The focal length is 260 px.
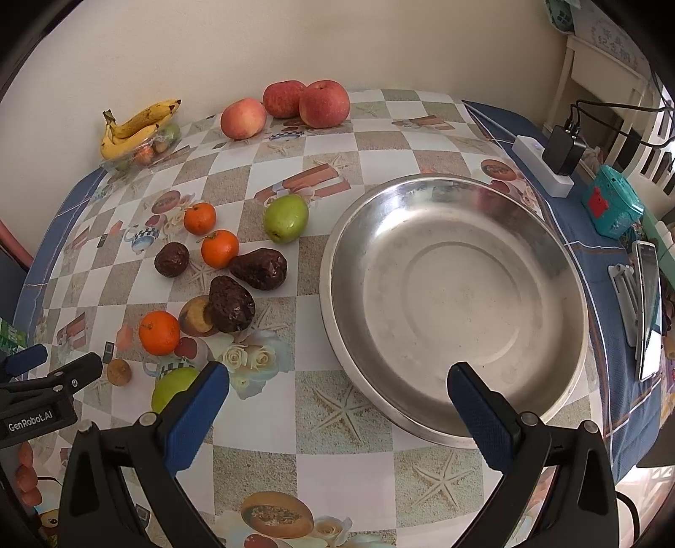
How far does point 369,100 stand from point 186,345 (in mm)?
447

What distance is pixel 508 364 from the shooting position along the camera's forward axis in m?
0.162

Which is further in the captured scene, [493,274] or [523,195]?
[523,195]

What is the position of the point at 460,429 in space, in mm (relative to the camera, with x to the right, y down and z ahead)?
(75, 84, 127)

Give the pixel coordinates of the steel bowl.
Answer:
(565, 270)

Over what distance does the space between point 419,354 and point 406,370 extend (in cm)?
1.5

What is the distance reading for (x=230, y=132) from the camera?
310 mm

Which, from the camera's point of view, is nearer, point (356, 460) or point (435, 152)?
point (356, 460)

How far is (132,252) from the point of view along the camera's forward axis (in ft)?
0.811

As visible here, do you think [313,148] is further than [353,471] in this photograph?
Yes

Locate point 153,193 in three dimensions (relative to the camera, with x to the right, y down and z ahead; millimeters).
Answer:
(-271, -143, 294)

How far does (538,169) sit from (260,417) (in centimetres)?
43.8

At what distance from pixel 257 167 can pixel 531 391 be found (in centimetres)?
35.7

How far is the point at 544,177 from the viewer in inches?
9.68

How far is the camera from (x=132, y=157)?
0.317 metres

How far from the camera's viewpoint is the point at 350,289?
0.190 meters

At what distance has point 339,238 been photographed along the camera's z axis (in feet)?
0.612

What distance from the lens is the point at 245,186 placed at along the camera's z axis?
0.877 ft
